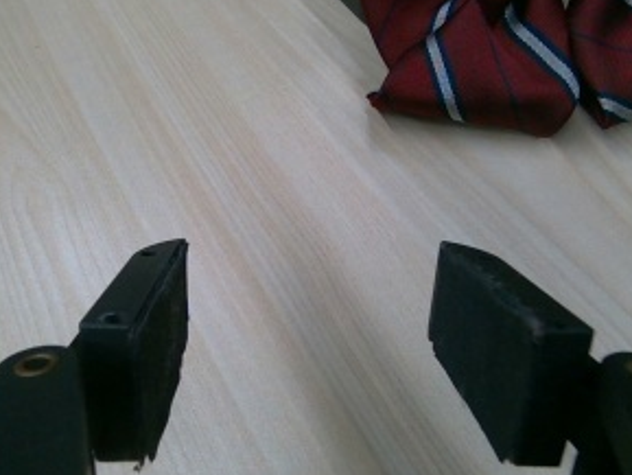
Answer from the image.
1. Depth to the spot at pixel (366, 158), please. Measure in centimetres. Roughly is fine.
19
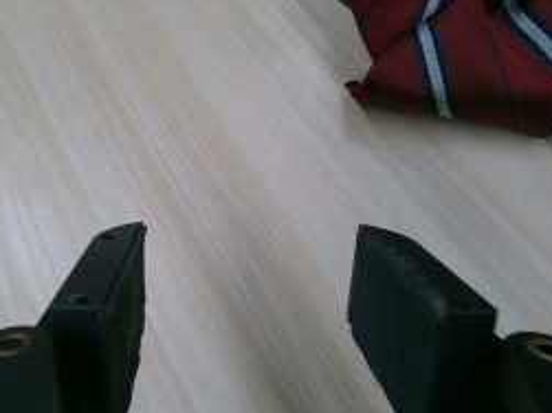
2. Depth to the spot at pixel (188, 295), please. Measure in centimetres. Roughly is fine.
16
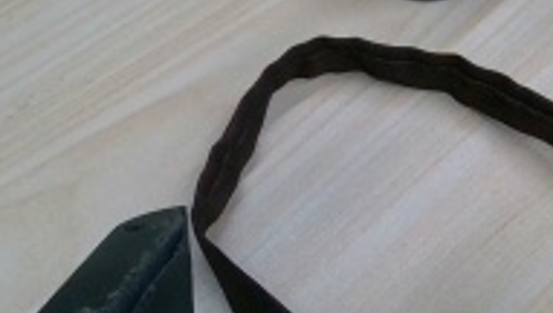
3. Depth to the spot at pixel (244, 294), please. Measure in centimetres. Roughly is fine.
15
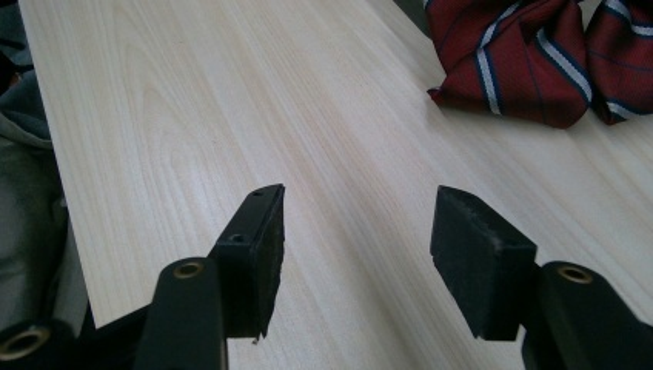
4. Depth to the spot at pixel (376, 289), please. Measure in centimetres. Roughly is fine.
15
